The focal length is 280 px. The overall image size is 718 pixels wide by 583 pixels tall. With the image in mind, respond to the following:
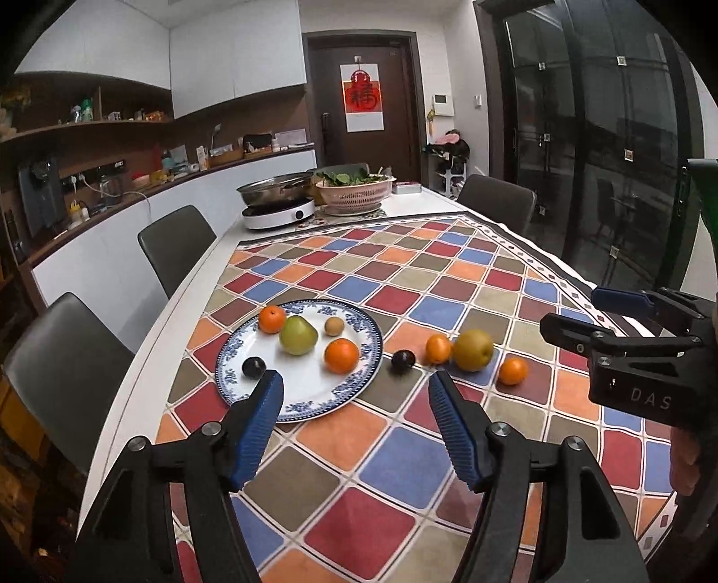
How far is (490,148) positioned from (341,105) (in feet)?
4.22

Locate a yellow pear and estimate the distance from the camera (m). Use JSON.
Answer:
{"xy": [472, 350], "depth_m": 0.274}

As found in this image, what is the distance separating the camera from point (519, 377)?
255mm

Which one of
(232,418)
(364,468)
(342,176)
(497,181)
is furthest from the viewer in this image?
(342,176)

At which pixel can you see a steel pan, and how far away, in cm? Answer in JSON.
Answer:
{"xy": [276, 193], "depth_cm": 76.6}

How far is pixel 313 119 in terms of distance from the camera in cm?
183.9

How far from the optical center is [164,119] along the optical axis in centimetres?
131.5

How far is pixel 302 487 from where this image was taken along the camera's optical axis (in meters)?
0.20

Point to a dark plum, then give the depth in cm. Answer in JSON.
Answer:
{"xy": [403, 361], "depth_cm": 29.8}

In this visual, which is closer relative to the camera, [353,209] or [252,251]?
[252,251]

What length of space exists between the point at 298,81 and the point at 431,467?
2121mm

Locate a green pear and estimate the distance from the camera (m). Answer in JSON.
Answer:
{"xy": [297, 335], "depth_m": 0.329}

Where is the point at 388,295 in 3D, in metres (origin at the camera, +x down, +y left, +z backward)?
(-0.016, -0.053, -0.446)

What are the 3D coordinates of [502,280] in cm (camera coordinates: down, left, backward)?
(-4.5, -26.9, -45.5)

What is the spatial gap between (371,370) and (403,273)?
0.25 meters

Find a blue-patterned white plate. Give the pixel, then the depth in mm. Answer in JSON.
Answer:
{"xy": [310, 395], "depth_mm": 286}

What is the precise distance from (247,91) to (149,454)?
83.81 inches

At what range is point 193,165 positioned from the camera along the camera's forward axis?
1.64 metres

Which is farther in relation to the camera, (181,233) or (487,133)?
(487,133)

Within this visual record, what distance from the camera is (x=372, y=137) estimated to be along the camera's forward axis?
83.74 inches

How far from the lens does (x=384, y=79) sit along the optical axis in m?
1.83

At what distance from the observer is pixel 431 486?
19.3 cm
